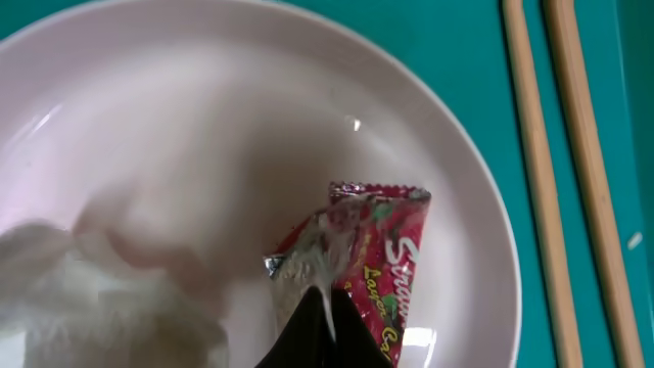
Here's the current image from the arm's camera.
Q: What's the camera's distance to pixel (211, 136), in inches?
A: Looks like 4.2 in.
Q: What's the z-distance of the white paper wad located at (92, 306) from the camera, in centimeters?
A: Its depth is about 10.1 cm.
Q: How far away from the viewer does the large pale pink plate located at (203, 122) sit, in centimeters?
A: I'd estimate 10.6 cm.
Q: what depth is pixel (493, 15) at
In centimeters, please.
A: About 10.7 cm from the camera.
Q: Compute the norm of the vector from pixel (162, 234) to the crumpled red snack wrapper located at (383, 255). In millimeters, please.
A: Roughly 72 mm in a straight line.
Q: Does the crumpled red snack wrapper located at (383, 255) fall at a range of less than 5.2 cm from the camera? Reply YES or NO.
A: NO
